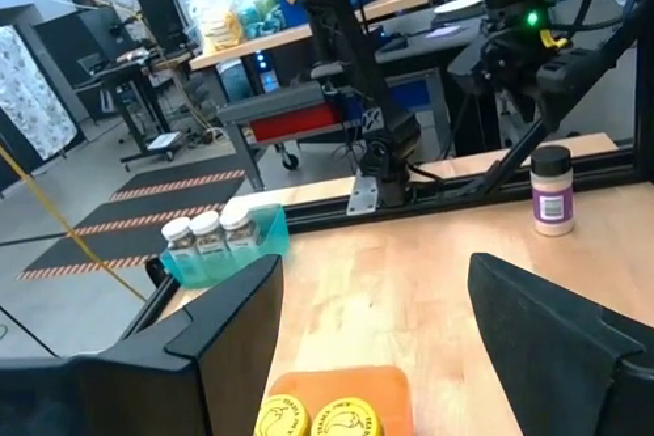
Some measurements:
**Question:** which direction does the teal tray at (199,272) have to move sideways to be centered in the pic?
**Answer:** Right.

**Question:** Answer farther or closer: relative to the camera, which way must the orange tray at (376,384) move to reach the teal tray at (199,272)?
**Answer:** Farther.

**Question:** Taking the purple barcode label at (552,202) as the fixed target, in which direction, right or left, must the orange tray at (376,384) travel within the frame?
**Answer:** Right.

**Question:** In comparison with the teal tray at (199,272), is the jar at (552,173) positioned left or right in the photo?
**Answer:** Right.

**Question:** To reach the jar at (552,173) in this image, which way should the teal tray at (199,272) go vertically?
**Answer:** Up.

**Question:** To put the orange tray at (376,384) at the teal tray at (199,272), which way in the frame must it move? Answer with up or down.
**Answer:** Up.

